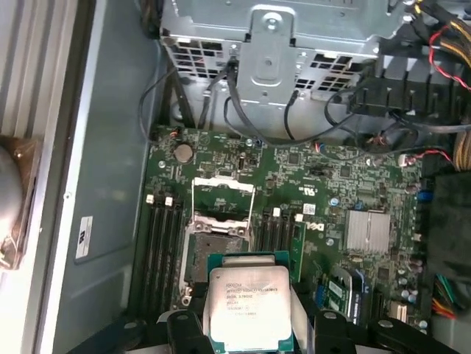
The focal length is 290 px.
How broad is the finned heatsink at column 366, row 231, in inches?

1.8

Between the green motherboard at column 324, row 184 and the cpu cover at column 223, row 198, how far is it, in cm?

11.2

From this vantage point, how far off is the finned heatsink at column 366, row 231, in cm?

30.9

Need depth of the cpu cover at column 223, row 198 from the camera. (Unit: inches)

12.8

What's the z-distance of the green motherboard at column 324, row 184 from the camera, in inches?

12.7

